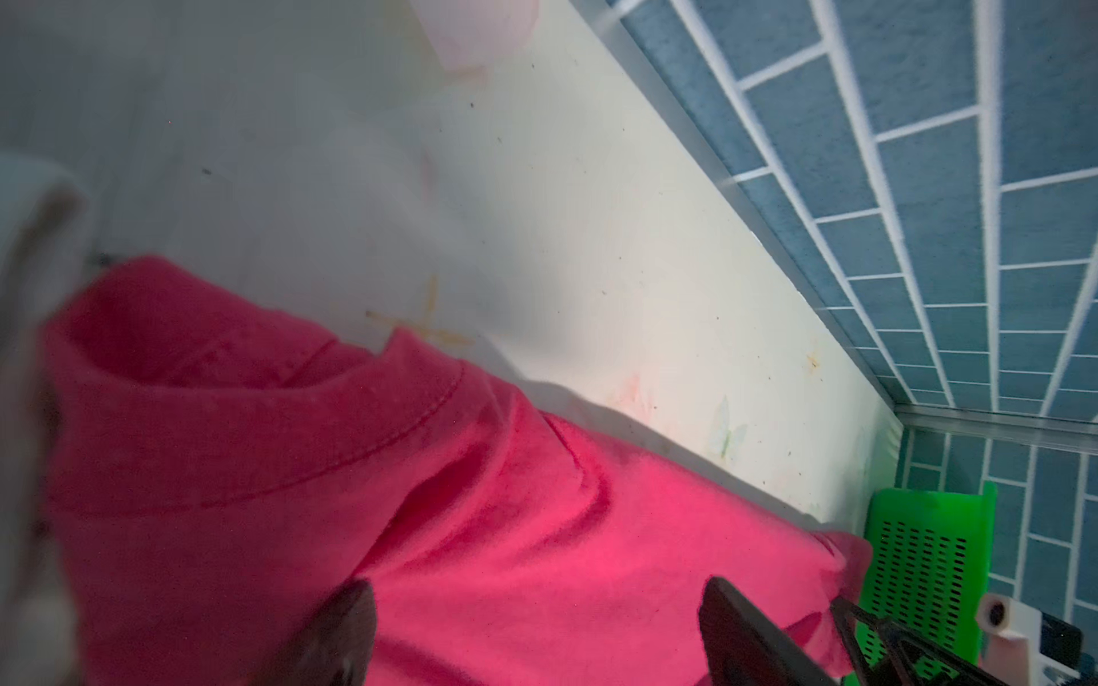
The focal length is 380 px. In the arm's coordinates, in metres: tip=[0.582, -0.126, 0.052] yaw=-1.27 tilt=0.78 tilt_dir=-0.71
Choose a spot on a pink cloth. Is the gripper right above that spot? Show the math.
Pink cloth: pixel (505, 546)
Where the gripper would land: (476, 554)
Gap right in the picture ≈ 0.010 m
Gap up in the picture ≈ -0.001 m
Picture right, in the arm's axes = (cos(yaw), sin(yaw)) = (cos(-1.27), sin(-1.27)) = (0.296, -0.955)
Picture up, in the arm's axes = (-sin(yaw), cos(yaw)) = (0.955, 0.296)
Move = gap right × picture right + gap up × picture up = 0.010 × (0.296, -0.955) + (-0.001) × (0.955, 0.296) = (0.002, -0.010) m
New position = tip + move = (0.582, -0.126) + (0.002, -0.010) = (0.584, -0.136) m
Distance to move = √(0.002² + (-0.010)²) = 0.010 m
Lined up (within 0.02 m)? 0.010 < 0.02, so yes
